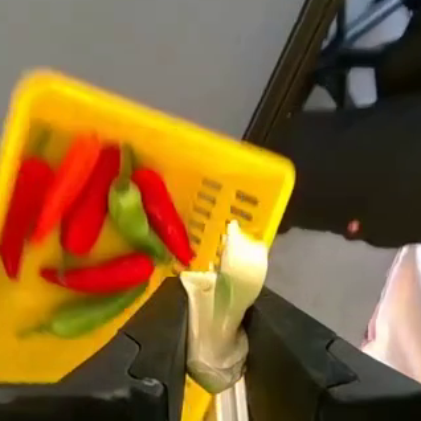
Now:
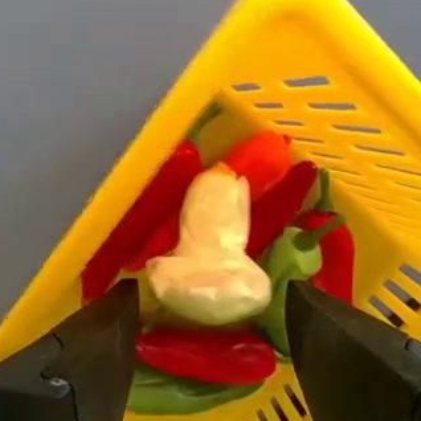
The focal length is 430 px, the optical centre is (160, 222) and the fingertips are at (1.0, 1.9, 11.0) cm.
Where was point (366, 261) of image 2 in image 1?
[179, 185]
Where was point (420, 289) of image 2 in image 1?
[214, 190]
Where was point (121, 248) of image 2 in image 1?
[19, 233]
